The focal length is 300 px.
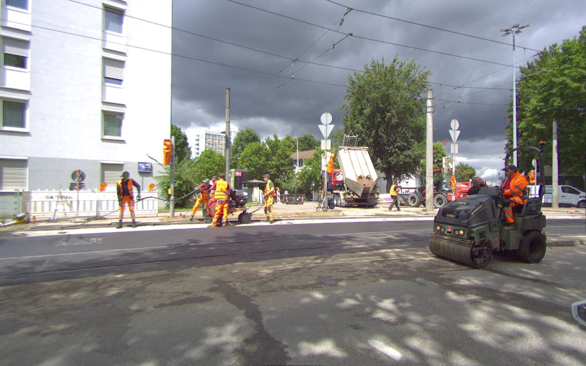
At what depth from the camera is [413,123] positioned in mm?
41190

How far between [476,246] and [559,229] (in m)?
7.72

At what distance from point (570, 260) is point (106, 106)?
19.5 meters

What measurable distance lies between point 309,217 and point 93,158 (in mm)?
11951

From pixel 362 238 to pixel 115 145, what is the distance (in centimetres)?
1484

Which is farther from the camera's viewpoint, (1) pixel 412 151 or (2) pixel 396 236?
(1) pixel 412 151

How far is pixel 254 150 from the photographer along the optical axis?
5738 cm

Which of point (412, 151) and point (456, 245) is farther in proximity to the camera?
point (412, 151)

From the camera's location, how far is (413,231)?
9.38m

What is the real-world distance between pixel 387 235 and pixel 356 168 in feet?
39.8

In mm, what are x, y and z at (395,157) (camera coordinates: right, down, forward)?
(13085, -3518, 39194)

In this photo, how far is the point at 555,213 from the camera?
16561mm

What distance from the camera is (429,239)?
20.8 feet

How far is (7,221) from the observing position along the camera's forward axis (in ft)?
31.4

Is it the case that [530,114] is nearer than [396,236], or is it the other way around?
[396,236]

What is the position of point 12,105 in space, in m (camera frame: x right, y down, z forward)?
(-13.65, -3.69, 14.50)

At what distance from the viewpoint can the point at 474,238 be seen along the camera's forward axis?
218 inches

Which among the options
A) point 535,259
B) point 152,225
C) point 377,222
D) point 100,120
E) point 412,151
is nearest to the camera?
point 535,259

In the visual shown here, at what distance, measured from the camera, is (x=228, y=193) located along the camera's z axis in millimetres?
11161

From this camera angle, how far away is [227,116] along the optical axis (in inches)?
902

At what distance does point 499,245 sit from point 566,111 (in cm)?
2540

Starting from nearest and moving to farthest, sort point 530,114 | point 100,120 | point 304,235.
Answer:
point 304,235, point 100,120, point 530,114

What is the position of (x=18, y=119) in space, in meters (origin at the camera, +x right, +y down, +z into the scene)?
(-13.49, -3.07, 14.63)
